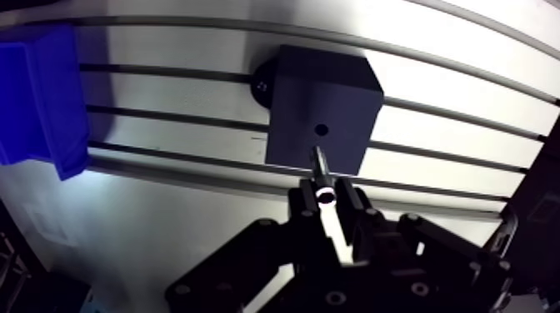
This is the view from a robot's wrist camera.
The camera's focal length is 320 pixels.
[INFO] distance to the spot at pixel (117, 203) minus distance to the spot at pixel (187, 31): 132 millimetres
[INFO] distance to the spot at pixel (21, 266) minus distance to the spot at pixel (213, 53): 2641 millimetres
[INFO] distance to the spot at pixel (325, 218) minus distance to the spot at pixel (450, 78): 117 millimetres
[INFO] distance the spot at pixel (213, 53) to the spot at pixel (21, 266): 4234 millimetres
[INFO] the spot at pixel (325, 218)–the spot at pixel (117, 203) distance: 267 millimetres
[INFO] the spot at pixel (385, 183) distance to camera: 348 millimetres
[INFO] distance from the spot at pixel (187, 31) to the spot at pixel (450, 78): 242 millimetres
